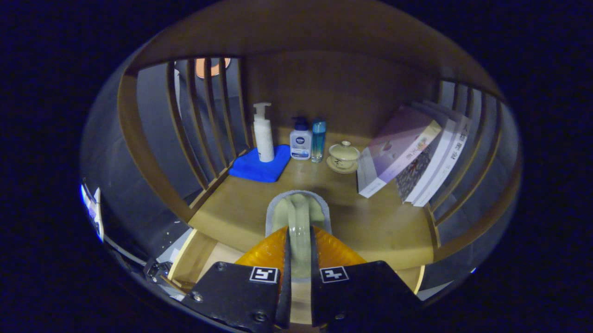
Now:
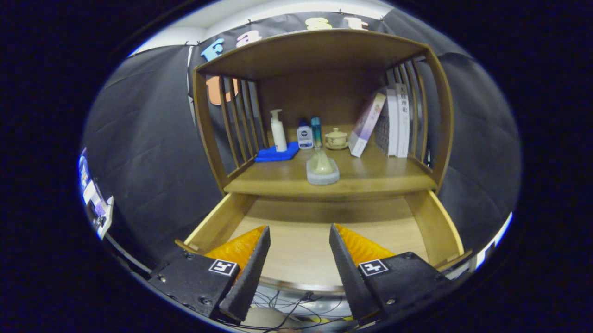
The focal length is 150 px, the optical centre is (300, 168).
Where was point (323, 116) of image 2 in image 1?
[332, 118]
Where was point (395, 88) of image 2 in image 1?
[458, 121]
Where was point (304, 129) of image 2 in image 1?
[300, 134]
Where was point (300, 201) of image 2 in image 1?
hidden
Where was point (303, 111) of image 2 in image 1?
[304, 109]
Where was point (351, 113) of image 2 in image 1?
[374, 124]
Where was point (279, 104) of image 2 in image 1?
[270, 91]
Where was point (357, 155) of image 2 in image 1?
[366, 196]
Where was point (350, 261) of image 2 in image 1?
on the gripper
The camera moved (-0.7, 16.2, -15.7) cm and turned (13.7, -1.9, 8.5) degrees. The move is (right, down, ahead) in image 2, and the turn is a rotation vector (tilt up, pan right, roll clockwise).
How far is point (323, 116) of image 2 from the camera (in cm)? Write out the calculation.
Same point in image 1: (332, 118)
Lens distortion: too large to triangulate
Estimated depth ≈ 54.2 cm
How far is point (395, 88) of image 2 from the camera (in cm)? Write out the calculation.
Same point in image 1: (458, 121)
Lens distortion: too large to triangulate
Estimated depth ≈ 29.9 cm
